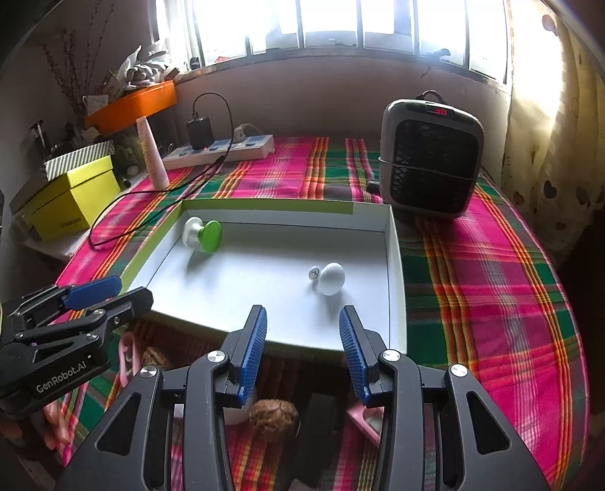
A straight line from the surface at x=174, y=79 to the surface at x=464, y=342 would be 790 mm long.
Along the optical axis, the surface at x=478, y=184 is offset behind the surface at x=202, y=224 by 85 mm.
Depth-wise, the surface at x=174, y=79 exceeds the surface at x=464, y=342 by 296 mm.
